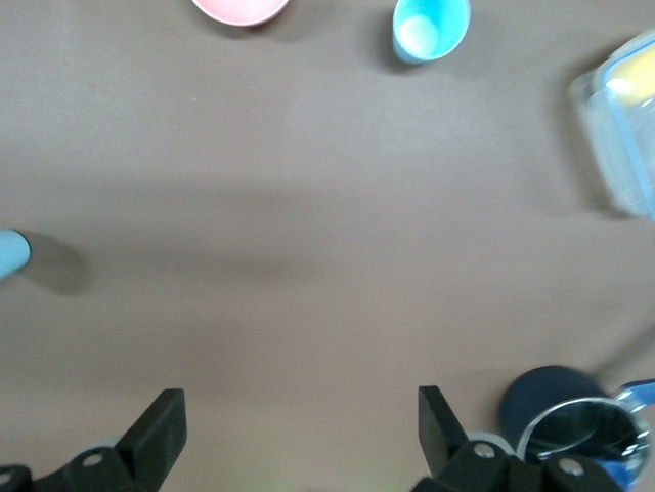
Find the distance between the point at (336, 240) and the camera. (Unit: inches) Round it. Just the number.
22
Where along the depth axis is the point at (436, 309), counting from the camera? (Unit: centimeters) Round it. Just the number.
58
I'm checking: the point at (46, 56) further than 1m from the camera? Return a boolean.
False
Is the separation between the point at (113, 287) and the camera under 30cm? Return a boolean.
False
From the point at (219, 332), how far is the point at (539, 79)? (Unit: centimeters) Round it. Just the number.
56
